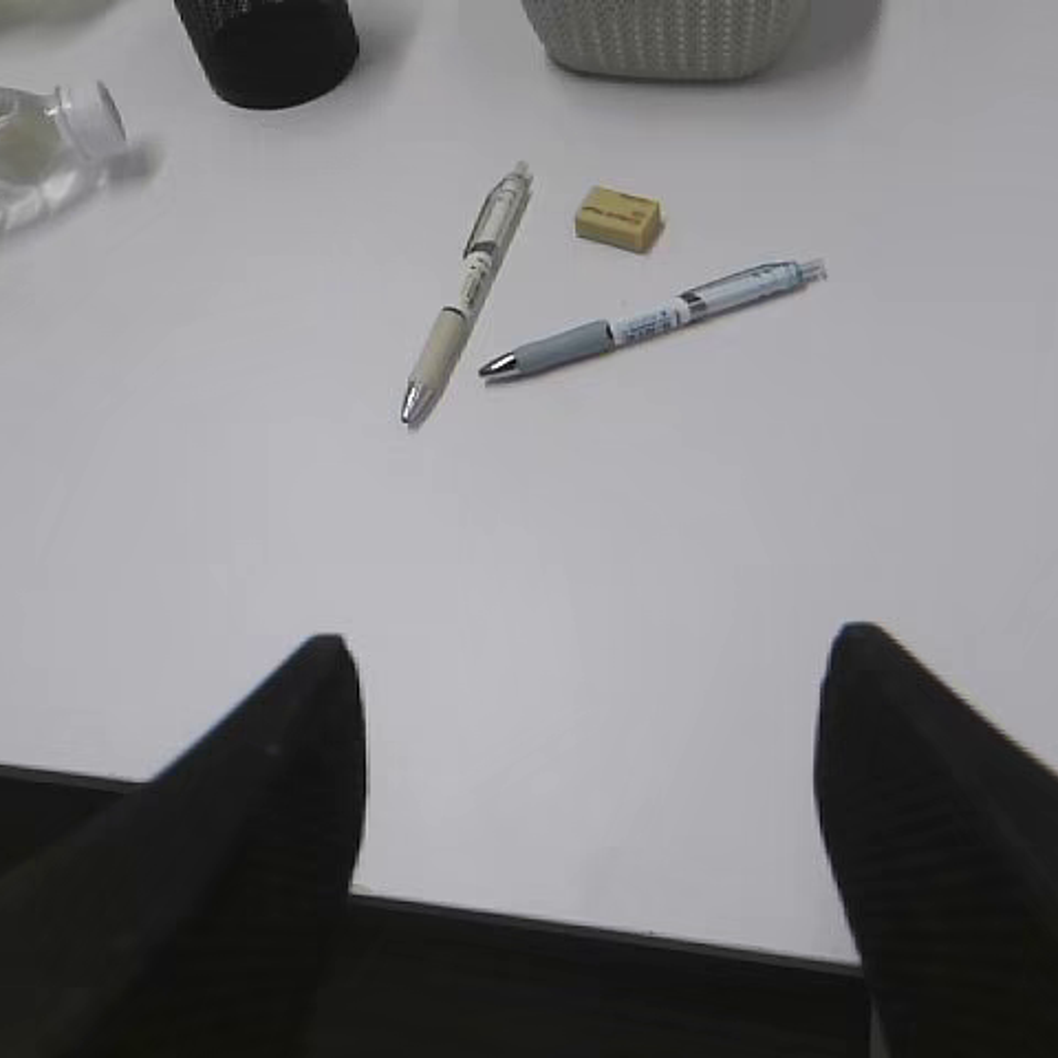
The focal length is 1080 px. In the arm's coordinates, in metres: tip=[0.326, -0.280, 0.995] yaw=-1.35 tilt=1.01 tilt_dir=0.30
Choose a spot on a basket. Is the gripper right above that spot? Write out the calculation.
Basket: at (616, 38)
Where the gripper would land: (683, 1002)
Offset right in the image ≈ -0.005 m
Offset up in the image ≈ 0.393 m
Image right, in the arm's axes = (cos(yaw), sin(yaw)) = (cos(-1.35), sin(-1.35)) = (0.219, -0.976)
Image up, in the arm's axes = (-sin(yaw), cos(yaw)) = (0.976, 0.219)
Move = offset right × image right + offset up × image up = -0.005 × (0.219, -0.976) + 0.393 × (0.976, 0.219) = (0.382, 0.091) m
Target = tip + move = (0.326, -0.280) + (0.382, 0.091) = (0.708, -0.189) m
Length of the move = √(0.382² + 0.091²) = 0.393 m
Lined up (within 0.02 m)? 0.393 ≥ 0.02, so no
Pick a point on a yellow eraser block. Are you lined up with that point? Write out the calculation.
Yellow eraser block: at (616, 219)
Where the gripper would land: (683, 1002)
Offset right in the image ≈ -0.010 m
Offset up in the image ≈ 0.294 m
Image right, in the arm's axes = (cos(yaw), sin(yaw)) = (cos(-1.35), sin(-1.35)) = (0.219, -0.976)
Image up, in the arm's axes = (-sin(yaw), cos(yaw)) = (0.976, 0.219)
Move = offset right × image right + offset up × image up = -0.010 × (0.219, -0.976) + 0.294 × (0.976, 0.219) = (0.285, 0.074) m
Target = tip + move = (0.326, -0.280) + (0.285, 0.074) = (0.611, -0.206) m
Length of the move = √(0.285² + 0.074²) = 0.294 m
Lined up (within 0.02 m)? 0.294 ≥ 0.02, so no
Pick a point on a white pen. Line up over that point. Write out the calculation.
White pen: at (503, 208)
Where the gripper would land: (683, 1002)
Offset right in the image ≈ -0.057 m
Offset up in the image ≈ 0.310 m
Image right, in the arm's axes = (cos(yaw), sin(yaw)) = (cos(-1.35), sin(-1.35)) = (0.219, -0.976)
Image up, in the arm's axes = (-sin(yaw), cos(yaw)) = (0.976, 0.219)
Move = offset right × image right + offset up × image up = -0.057 × (0.219, -0.976) + 0.310 × (0.976, 0.219) = (0.290, 0.124) m
Target = tip + move = (0.326, -0.280) + (0.290, 0.124) = (0.616, -0.156) m
Length of the move = √(0.290² + 0.124²) = 0.315 m
Already lined up (within 0.02 m)? 0.315 ≥ 0.02, so no
